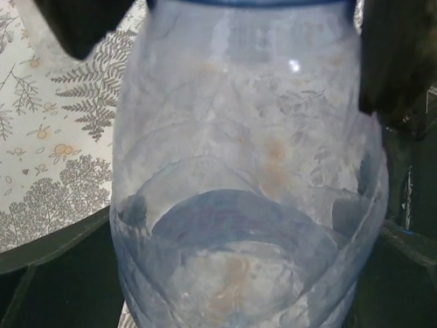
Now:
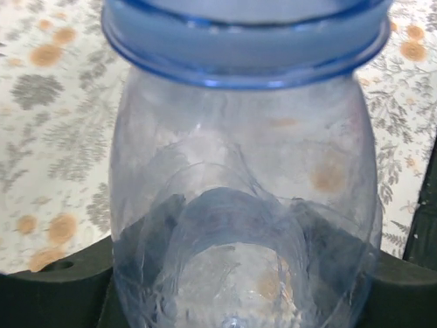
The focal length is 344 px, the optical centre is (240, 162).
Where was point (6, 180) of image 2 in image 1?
out of view
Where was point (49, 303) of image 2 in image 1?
on the gripper
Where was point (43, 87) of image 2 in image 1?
out of view
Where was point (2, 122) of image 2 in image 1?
out of view
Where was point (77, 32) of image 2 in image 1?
out of view
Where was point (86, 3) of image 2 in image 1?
out of view
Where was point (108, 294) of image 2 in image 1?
on the gripper
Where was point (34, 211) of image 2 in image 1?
out of view
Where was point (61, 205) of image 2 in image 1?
out of view
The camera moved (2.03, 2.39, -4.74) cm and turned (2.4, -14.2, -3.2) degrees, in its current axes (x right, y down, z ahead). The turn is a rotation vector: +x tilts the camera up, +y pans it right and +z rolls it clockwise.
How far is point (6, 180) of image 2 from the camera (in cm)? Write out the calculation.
In image 1: out of view, so can't triangulate
Estimated depth ≈ 38.8 cm
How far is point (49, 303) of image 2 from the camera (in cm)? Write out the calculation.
In image 1: it moves with the camera, so can't triangulate
Estimated depth ≈ 4.7 cm
